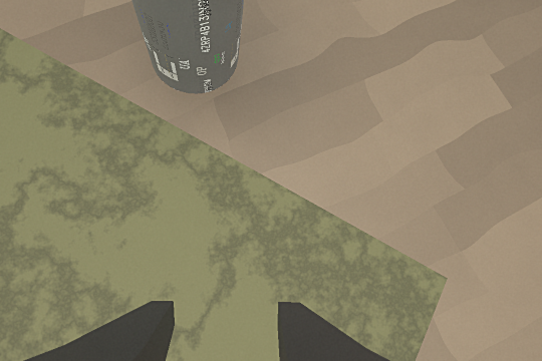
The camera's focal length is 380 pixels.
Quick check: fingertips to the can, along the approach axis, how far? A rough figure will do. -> 12 centimeters
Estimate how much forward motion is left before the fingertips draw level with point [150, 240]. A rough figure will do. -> 13 centimeters
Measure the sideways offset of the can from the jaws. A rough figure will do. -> Left 3 centimeters
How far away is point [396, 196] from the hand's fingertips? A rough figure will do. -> 20 centimeters
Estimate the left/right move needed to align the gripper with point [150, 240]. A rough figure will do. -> Left 6 centimeters
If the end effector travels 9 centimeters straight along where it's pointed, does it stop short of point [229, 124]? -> Yes
